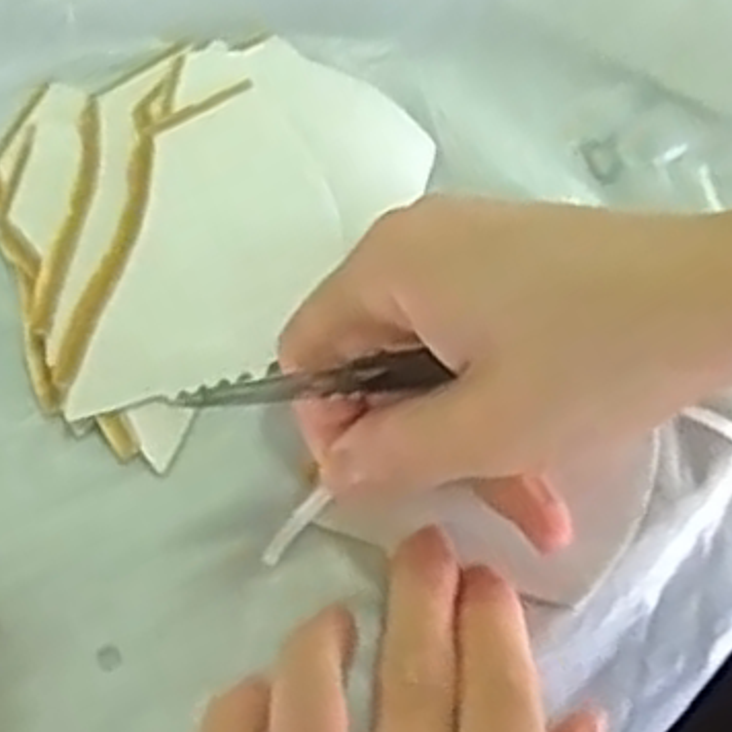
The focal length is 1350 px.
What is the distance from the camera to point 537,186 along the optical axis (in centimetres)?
38.8

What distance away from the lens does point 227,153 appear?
373 mm

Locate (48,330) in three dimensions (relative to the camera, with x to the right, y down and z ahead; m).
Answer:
(-0.085, -0.009, 0.356)

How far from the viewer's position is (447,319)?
1.017 feet

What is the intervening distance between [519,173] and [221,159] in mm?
85

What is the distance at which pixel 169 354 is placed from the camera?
35.6 cm

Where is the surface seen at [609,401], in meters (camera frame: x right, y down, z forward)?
(0.052, 0.007, 0.305)

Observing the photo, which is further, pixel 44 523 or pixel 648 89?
pixel 648 89

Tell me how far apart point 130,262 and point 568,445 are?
129 millimetres

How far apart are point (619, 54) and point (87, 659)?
8.92 inches

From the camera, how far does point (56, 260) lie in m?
0.363

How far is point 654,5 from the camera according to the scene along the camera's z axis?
15.72 inches

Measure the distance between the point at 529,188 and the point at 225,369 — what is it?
0.102 meters

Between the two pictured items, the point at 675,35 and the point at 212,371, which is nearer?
the point at 212,371

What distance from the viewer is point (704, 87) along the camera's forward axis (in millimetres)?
398

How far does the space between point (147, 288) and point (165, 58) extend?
0.075 m

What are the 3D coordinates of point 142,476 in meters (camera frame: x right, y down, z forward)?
(-0.058, 0.029, 0.351)

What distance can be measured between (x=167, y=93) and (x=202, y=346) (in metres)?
0.078

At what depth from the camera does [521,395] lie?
1.002 feet

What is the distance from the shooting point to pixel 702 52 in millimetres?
398

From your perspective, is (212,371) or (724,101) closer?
(212,371)
